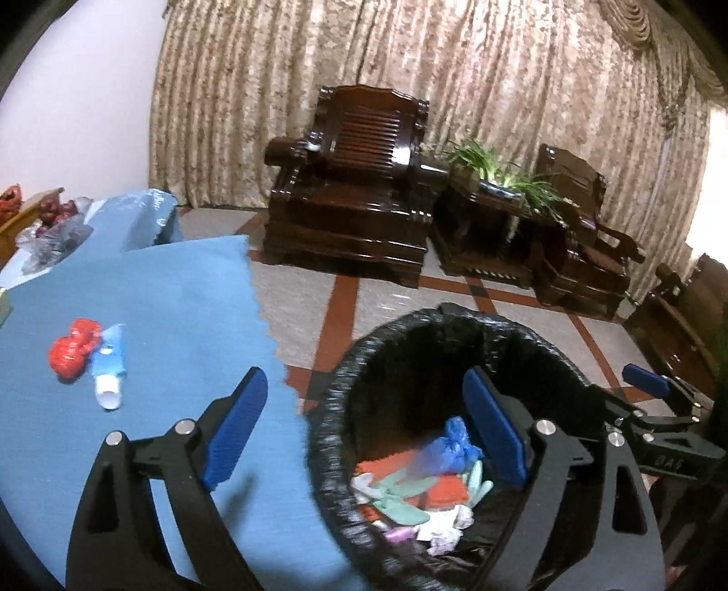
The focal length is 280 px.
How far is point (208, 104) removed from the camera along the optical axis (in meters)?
1.500

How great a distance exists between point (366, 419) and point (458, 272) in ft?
4.643

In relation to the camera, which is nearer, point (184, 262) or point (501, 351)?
point (501, 351)

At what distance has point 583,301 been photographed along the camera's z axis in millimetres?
1509

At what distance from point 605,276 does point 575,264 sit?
1.071ft

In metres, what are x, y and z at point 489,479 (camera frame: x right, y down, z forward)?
(0.198, 0.292, 0.351)

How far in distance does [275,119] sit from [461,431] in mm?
2138

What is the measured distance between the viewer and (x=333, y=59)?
135.6 cm

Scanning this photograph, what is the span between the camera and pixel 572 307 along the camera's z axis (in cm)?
151.1

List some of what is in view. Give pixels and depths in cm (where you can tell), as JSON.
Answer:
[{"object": "red bag", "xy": [75, 348]}, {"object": "bin", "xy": [337, 387], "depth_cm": 23.0}]

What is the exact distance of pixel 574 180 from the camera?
5.165 feet

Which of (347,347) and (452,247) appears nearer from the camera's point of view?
(347,347)

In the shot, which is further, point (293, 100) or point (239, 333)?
point (293, 100)

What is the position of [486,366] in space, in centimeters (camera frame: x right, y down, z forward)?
(16.0, 9.0, 34.3)

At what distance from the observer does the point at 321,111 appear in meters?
1.444

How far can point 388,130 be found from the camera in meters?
1.526

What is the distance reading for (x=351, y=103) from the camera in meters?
1.459

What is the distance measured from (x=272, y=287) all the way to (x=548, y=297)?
1.544m
